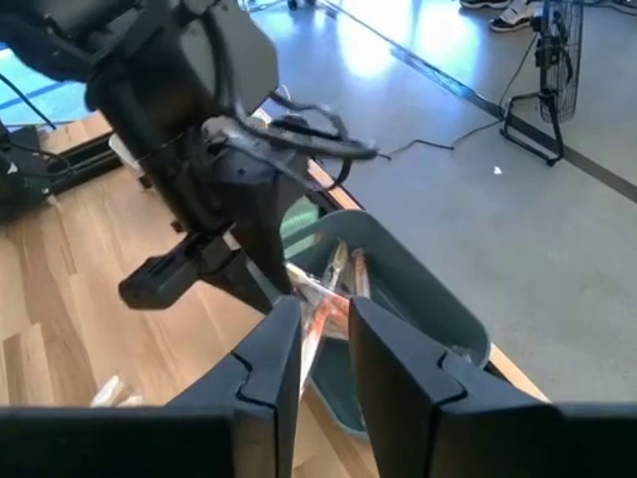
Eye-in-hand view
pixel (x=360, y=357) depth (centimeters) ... 9.3
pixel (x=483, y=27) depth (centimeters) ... 250.1
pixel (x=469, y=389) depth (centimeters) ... 6.2
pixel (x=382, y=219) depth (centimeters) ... 165.4
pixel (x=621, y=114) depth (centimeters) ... 191.6
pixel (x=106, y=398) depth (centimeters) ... 40.0
